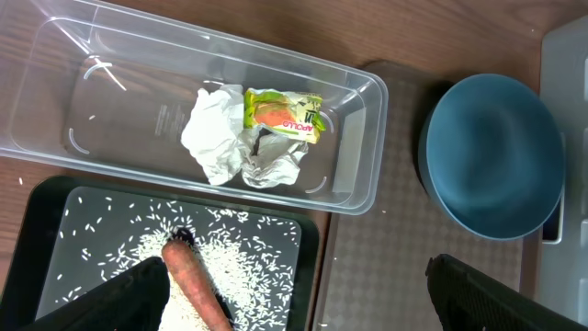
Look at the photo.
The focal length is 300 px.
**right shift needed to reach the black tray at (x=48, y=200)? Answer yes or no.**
no

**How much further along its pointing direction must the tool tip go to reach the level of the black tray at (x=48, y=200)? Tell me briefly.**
About 17.2 centimetres.

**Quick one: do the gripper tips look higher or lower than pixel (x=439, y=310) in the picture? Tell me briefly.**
In the picture, the gripper tips appear higher than pixel (x=439, y=310).

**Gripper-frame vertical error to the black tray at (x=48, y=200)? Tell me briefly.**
Shift 8.5 centimetres down.

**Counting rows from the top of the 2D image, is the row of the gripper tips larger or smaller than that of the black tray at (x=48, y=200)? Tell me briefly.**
The row number is larger for the gripper tips.

